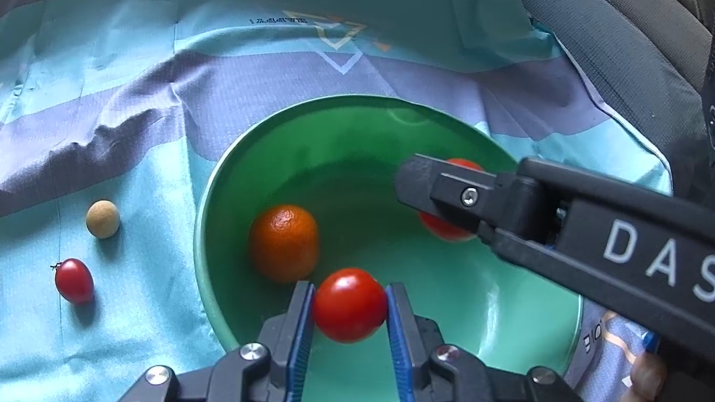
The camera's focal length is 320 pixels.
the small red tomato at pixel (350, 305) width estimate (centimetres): 2.7
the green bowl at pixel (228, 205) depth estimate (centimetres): 14.8
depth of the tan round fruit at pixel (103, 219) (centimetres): 16.4
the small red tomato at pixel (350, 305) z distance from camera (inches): 4.2
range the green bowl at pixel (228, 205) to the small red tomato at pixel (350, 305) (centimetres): 8.2
